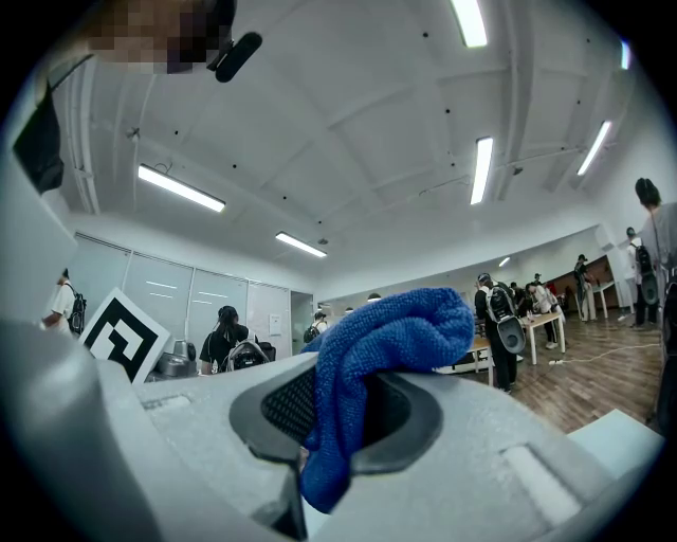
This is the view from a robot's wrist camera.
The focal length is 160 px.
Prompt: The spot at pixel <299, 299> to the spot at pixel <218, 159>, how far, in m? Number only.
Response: 3.70

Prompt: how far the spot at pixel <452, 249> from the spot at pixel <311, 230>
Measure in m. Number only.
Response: 3.29

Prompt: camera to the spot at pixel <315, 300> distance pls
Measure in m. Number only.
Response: 4.77

